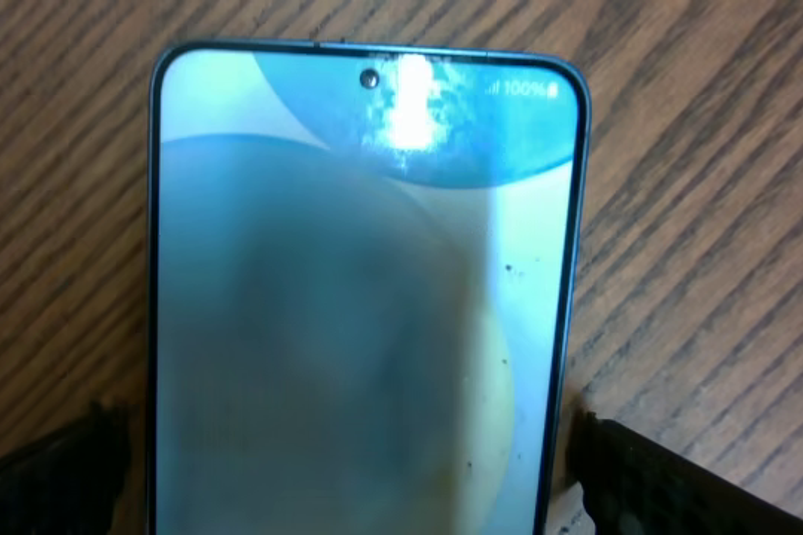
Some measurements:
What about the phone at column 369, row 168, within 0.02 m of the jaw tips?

Nope

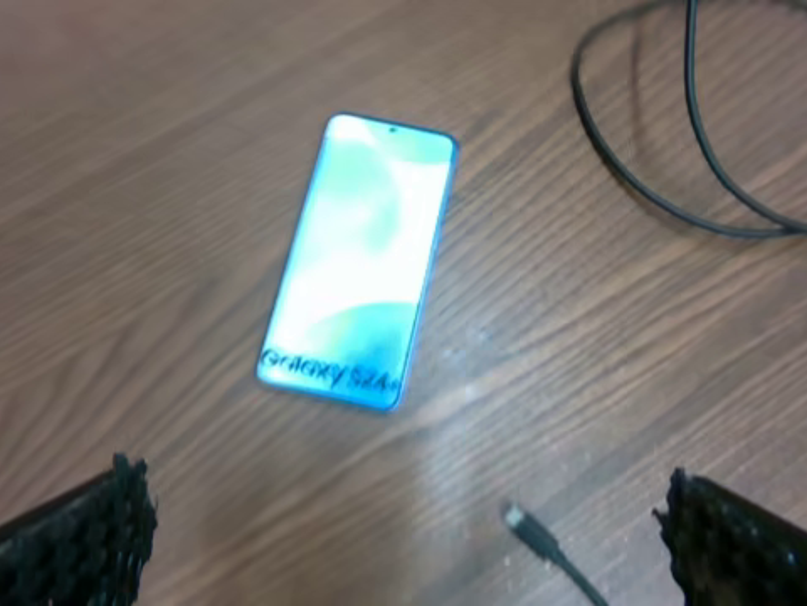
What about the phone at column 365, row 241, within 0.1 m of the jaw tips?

Nope

